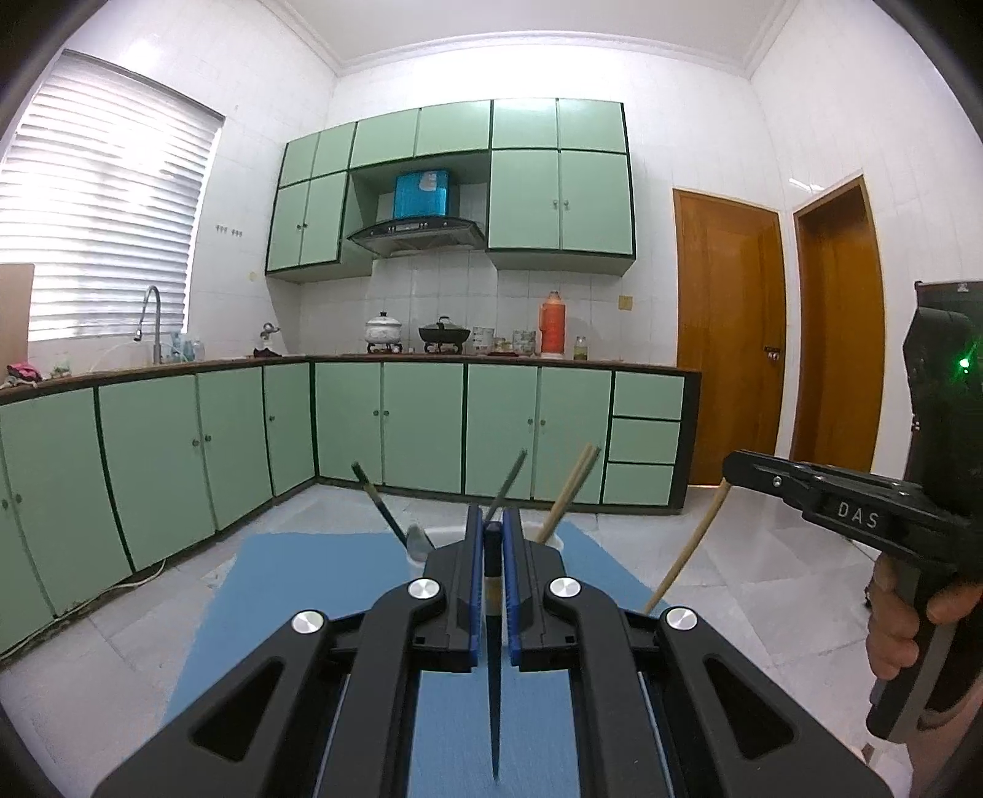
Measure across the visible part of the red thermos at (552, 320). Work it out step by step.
Real size ≈ 34.0 cm
Opposite edges: (552, 291), (552, 358)
Size in the image = 358 - 291 = 67 px
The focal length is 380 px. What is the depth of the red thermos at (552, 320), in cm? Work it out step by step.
Distance from the camera = focal length × real size / size in the image = 380 × 34.0 / 67 = 192.8 cm
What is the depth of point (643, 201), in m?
2.006
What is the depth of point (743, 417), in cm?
214.2
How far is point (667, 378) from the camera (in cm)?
168.3
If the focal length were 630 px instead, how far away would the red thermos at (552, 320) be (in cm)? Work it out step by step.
Distance from the camera = focal length × real size / size in the image = 630 × 34.0 / 67 = 319.7 cm
